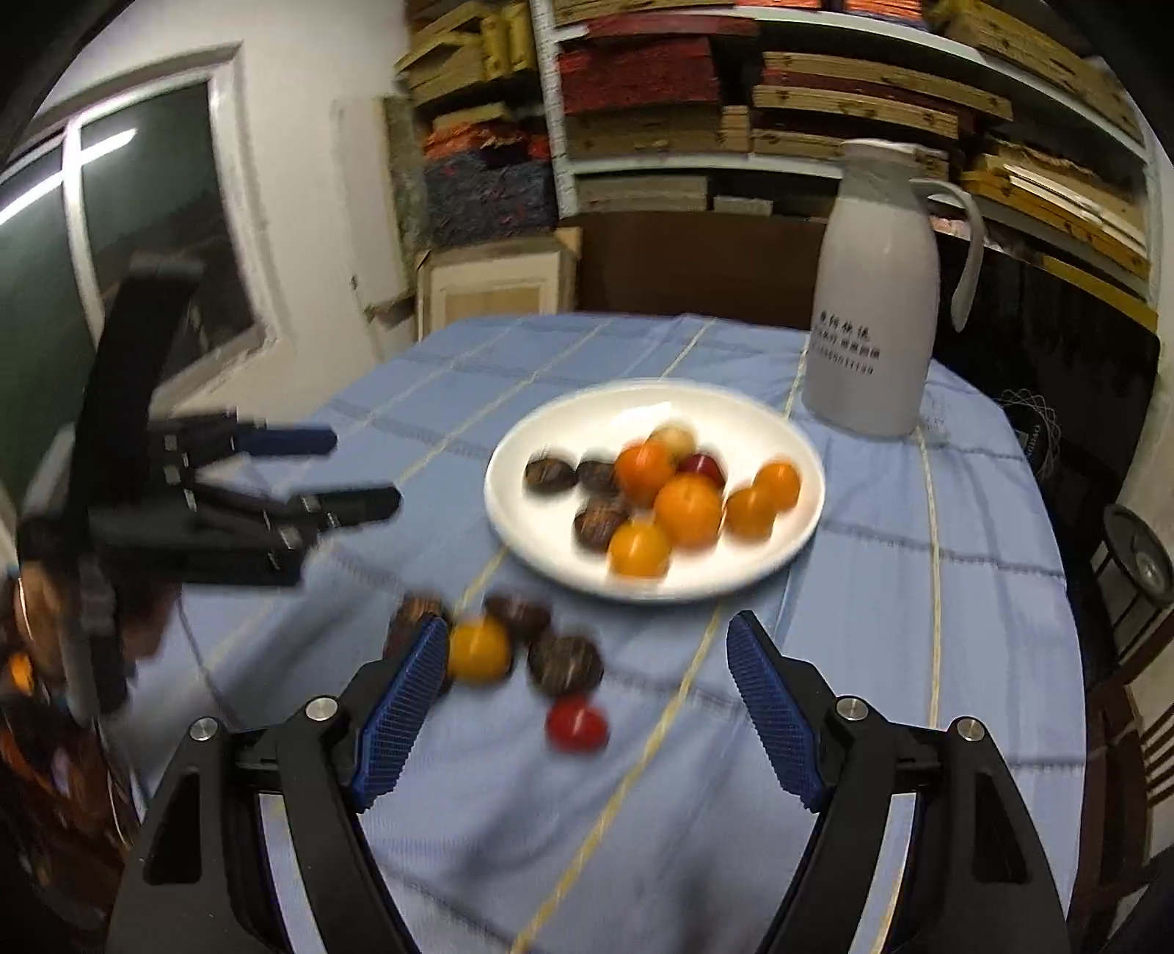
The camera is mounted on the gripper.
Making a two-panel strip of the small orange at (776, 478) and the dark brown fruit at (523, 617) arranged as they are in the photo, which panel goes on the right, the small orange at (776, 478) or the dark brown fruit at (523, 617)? the small orange
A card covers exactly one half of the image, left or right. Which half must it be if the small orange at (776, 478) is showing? left
